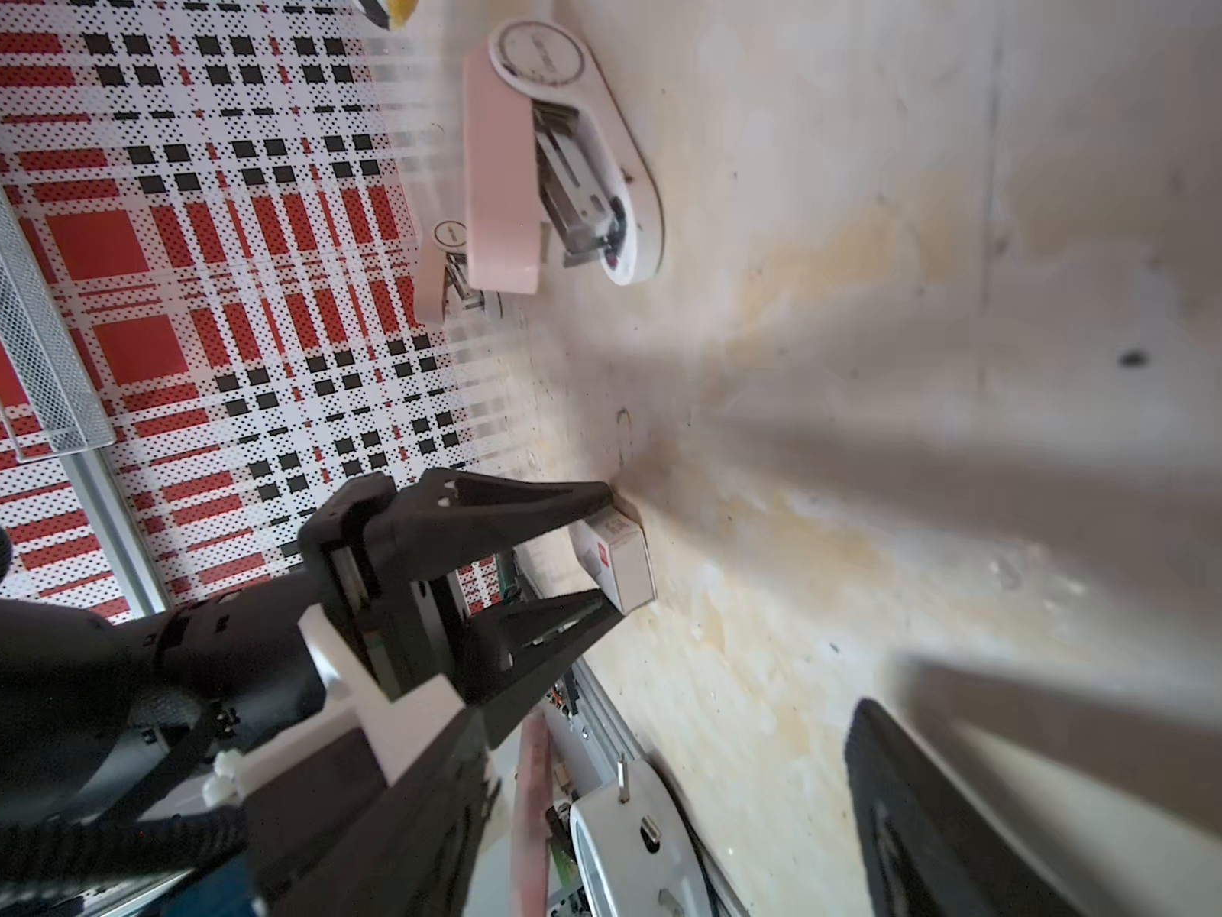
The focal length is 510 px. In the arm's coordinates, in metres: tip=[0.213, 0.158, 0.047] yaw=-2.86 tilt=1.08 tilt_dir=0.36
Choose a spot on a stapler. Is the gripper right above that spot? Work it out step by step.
Stapler: at (560, 159)
Spot straight below the gripper: (827, 644)
Error right in the picture ≈ -0.089 m
Error up in the picture ≈ 0.084 m
Picture right, in the arm's axes = (cos(yaw), sin(yaw)) = (cos(-2.86), sin(-2.86)) = (-0.961, -0.278)
Picture up, in the arm's axes = (-sin(yaw), cos(yaw)) = (0.278, -0.961)
Move = error right × picture right + error up × picture up = -0.089 × (-0.961, -0.278) + 0.084 × (0.278, -0.961) = (0.109, -0.056) m
Goal = tip + move = (0.213, 0.158) + (0.109, -0.056) = (0.322, 0.102) m
Distance to move = √(0.109² + (-0.056)²) = 0.123 m
Lined up (within 0.02 m)? 0.123 ≥ 0.02, so no
